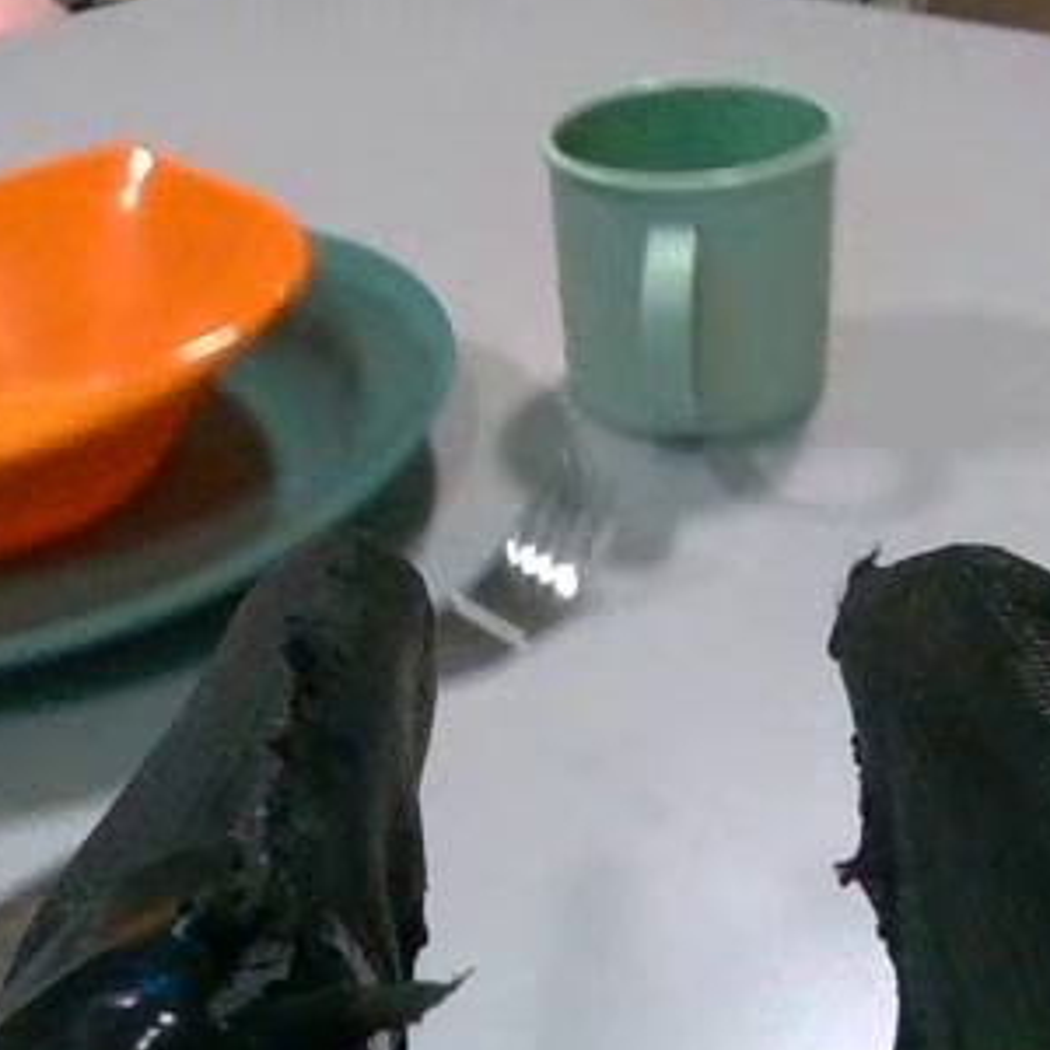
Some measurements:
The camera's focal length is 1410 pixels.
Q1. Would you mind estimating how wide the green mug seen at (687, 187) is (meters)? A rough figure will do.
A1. Measured across, the green mug seen at (687, 187) comes to 0.07 m.

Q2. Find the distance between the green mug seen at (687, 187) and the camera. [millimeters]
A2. In camera coordinates, the green mug seen at (687, 187) has a depth of 352 mm.

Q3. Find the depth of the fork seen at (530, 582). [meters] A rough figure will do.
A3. The camera sees the fork seen at (530, 582) at a depth of 0.34 m.

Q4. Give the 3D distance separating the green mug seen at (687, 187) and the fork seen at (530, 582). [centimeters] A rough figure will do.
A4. Between the green mug seen at (687, 187) and the fork seen at (530, 582), the distance is 11 cm.

